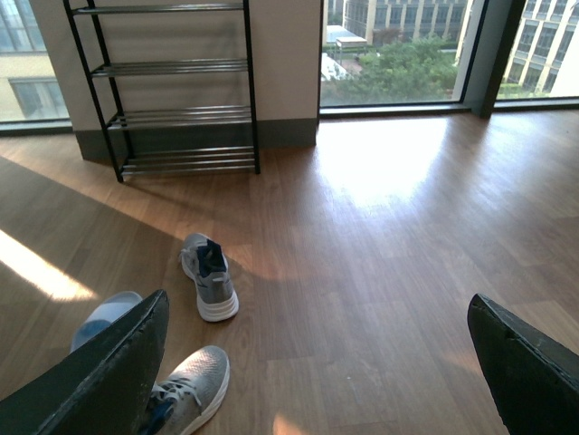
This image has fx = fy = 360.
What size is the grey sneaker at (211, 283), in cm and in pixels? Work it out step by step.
Real size ≈ 20.6 cm
Opposite edges: (193, 234), (225, 319)
Size in pixels = √((225 − 193)² + (319 − 234)²) = 91 px
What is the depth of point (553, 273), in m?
0.880
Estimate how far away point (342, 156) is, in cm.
147.0
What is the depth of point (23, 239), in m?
0.981
